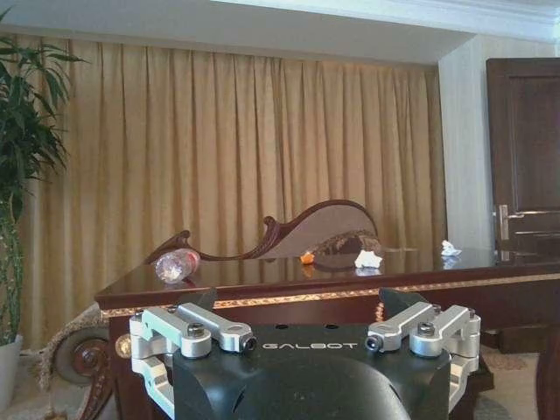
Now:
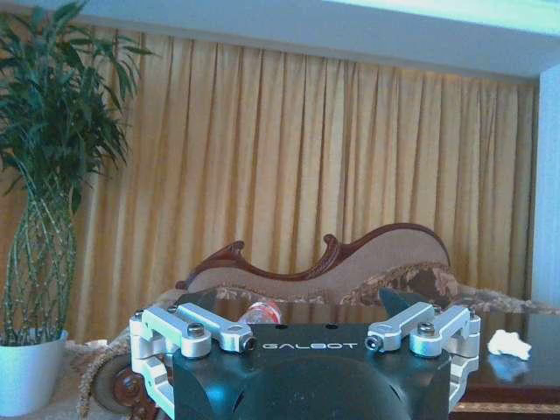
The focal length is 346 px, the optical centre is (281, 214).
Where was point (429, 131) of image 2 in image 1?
[352, 117]
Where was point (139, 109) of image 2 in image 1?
[74, 115]
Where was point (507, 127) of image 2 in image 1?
[419, 109]
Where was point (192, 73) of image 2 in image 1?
[124, 76]
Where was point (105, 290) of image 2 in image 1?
[58, 295]
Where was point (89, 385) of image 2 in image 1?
[50, 361]
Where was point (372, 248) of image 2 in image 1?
[307, 224]
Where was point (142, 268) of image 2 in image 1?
[93, 269]
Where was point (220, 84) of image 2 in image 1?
[153, 86]
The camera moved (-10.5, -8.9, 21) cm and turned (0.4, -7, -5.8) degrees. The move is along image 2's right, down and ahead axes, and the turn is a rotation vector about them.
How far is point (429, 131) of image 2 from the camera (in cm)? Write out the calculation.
In image 1: (352, 117)
Lens distortion: small
Without the rotation = (352, 117) rotated by (-0.4, 7, 5.8) degrees = (407, 126)
Disparity in x = 407 - 429 = -22 px
Pixels from centre = 407 - 281 = 126 px
Depth = (focal length * move right - pixels from centre * move ahead) / disparity = (346 * (-10.5) - 126 * 21) / (-22) = (-3633 - 2646) / (-22) = -6279 / (-22) = 285.4 cm
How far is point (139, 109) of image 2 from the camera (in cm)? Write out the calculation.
In image 1: (74, 115)
Lens distortion: small
Without the rotation = (74, 115) rotated by (-0.4, 7, 5.8) degrees = (138, 106)
Disparity in y = 106 - 109 = -3 px, too small to triangulate
Depth by eye ≈ 249.4 cm
